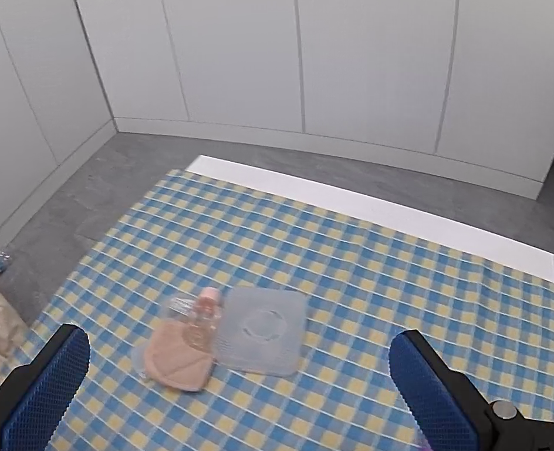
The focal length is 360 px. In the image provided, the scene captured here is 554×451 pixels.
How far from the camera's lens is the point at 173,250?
42.1 cm

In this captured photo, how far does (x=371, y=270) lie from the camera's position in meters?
0.388

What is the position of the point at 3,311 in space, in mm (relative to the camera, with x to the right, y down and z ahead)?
(-316, 103, 326)

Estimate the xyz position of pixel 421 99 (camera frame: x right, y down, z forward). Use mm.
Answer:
(458, -388, 1023)

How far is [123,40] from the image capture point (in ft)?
3.877

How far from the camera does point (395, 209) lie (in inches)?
17.65

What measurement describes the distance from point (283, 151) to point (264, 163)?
0.095m

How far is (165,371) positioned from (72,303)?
0.578 ft

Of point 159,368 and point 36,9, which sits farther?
point 36,9

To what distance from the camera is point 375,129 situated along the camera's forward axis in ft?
3.800

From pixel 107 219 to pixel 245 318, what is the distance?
0.990 m

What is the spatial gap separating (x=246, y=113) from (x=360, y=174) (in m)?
0.467

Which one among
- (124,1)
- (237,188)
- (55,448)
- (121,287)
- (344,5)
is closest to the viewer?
(55,448)

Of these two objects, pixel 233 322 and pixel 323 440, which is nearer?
pixel 323 440

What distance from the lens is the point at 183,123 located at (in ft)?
4.624

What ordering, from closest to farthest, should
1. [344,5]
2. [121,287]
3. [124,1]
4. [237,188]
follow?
[121,287]
[237,188]
[344,5]
[124,1]

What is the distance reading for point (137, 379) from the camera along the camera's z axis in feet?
1.008

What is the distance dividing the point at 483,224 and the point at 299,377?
991 mm

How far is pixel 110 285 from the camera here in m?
0.386

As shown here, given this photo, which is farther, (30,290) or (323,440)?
(30,290)

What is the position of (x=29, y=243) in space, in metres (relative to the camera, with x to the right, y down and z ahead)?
(-0.889, 0.064, 1.083)

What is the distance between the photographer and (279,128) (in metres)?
1.287

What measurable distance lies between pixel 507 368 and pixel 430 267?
14.7 cm
